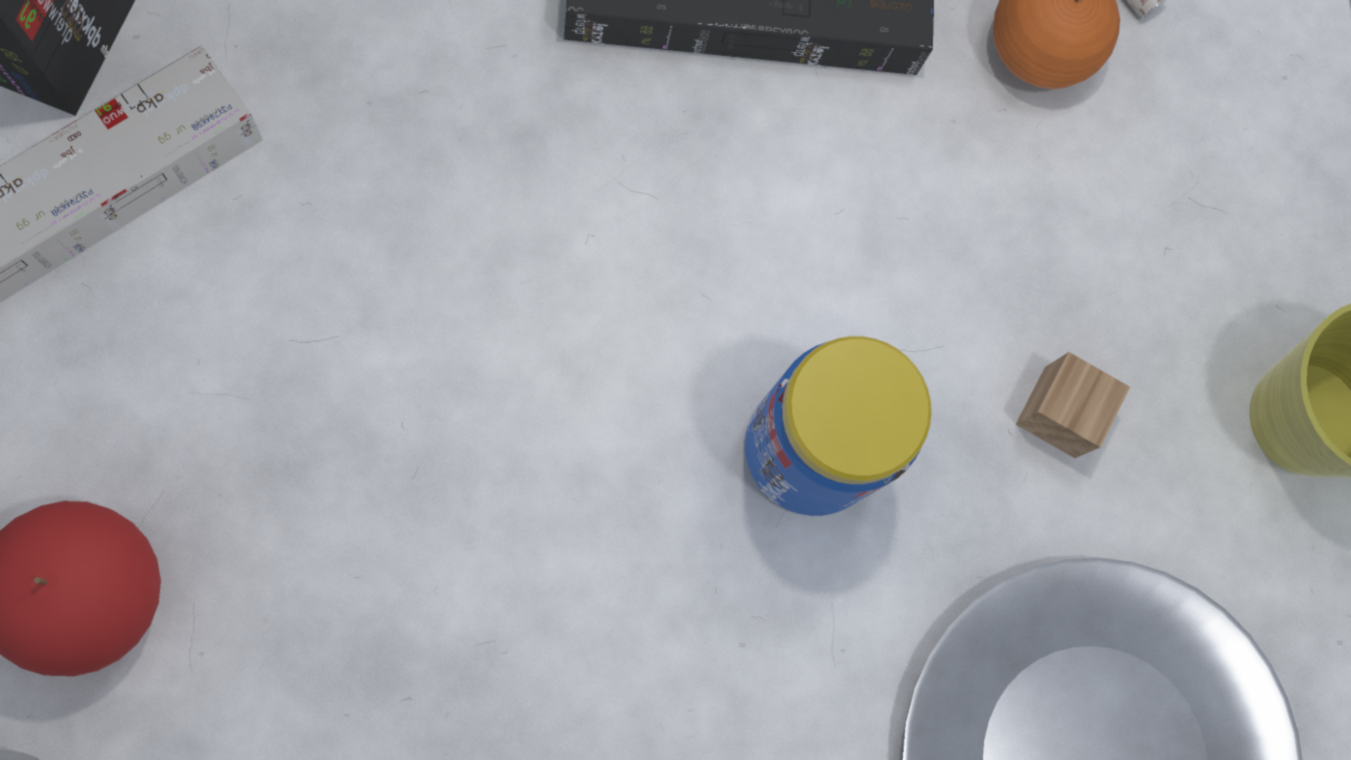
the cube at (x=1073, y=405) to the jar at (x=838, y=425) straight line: 16 cm
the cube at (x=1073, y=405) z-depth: 75 cm
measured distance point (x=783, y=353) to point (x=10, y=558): 38 cm
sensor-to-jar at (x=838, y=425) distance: 66 cm
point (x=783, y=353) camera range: 78 cm
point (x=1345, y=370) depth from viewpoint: 80 cm
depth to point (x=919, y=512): 77 cm
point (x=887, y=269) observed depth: 80 cm
